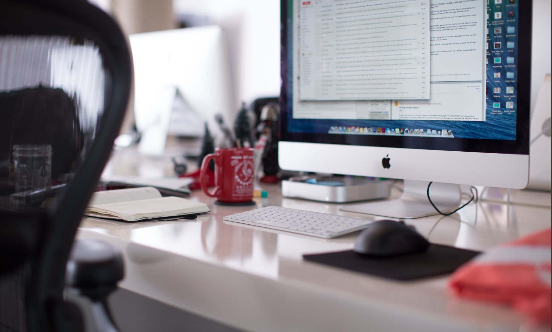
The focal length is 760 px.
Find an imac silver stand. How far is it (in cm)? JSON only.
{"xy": [413, 201], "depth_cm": 149.5}
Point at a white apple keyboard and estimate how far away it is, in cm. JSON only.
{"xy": [300, 221], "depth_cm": 123.5}
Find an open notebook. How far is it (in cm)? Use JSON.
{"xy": [139, 204], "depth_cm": 137.6}
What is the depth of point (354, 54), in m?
1.434
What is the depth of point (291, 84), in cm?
154.9
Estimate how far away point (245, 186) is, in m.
1.470
